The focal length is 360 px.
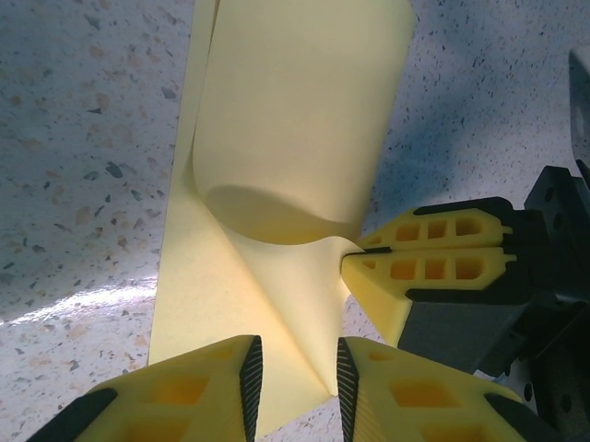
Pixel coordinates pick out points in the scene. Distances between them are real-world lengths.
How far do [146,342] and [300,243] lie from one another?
7.0 cm

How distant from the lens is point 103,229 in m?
0.102

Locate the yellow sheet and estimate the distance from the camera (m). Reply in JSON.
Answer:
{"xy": [295, 110], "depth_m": 0.131}

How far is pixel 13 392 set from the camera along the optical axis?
0.100m

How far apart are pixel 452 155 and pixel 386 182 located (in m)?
0.062

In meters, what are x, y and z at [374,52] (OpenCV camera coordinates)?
(0.033, -0.070, 0.148)

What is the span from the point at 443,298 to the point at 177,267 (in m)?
0.092

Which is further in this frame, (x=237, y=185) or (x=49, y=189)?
(x=237, y=185)

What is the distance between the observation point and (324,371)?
19.1 cm

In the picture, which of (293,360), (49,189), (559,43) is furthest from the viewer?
(559,43)

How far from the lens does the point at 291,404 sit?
185 millimetres

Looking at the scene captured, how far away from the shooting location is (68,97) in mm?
87

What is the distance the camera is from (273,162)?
5.21 inches

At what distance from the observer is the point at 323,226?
160mm

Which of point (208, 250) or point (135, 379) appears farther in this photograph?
point (208, 250)

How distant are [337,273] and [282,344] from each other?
0.138ft

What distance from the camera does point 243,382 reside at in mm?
70

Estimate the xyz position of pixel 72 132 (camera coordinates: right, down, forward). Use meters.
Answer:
(-0.056, -0.022, 0.090)
